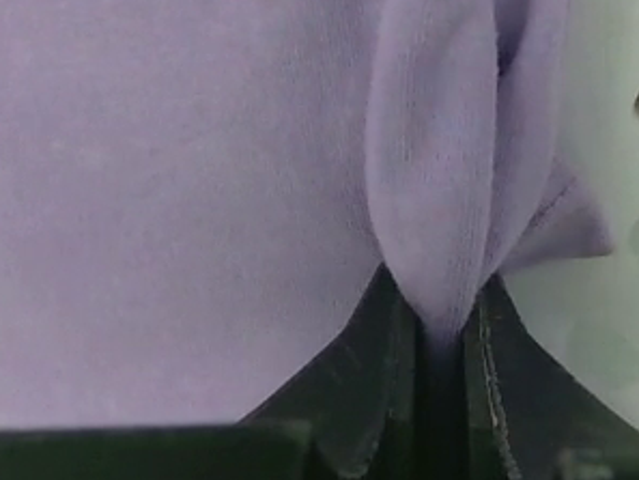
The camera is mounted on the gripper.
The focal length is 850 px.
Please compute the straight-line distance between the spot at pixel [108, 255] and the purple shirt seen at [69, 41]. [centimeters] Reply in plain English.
In the real scene, the spot at pixel [108, 255] and the purple shirt seen at [69, 41] are separated by 4 centimeters, point to point.
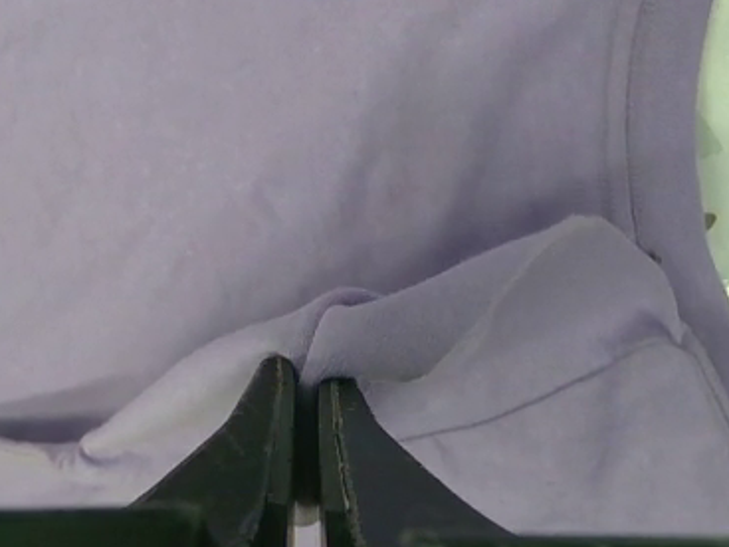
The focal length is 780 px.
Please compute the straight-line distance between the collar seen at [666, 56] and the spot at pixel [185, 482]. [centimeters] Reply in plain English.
In the real scene, the collar seen at [666, 56] and the spot at pixel [185, 482] are separated by 19 centimeters, point to point.
